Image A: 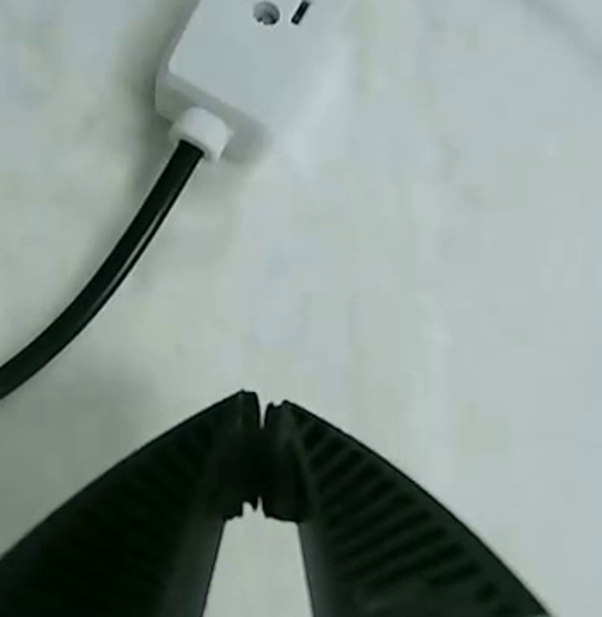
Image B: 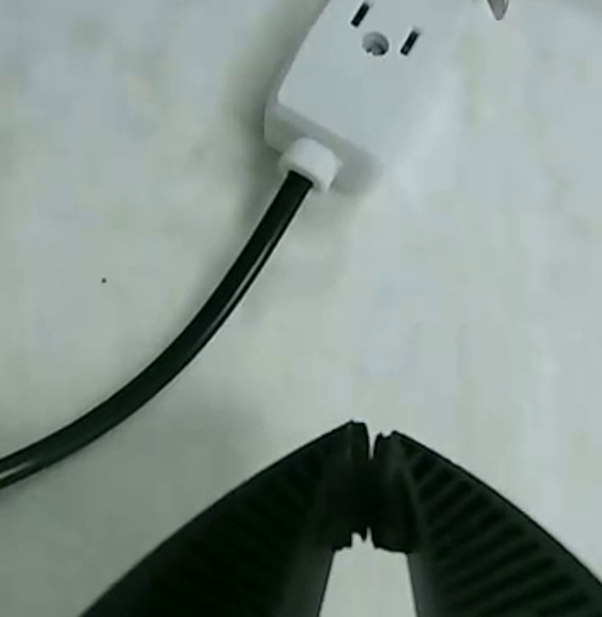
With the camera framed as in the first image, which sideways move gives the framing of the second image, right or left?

left

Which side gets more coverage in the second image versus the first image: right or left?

left

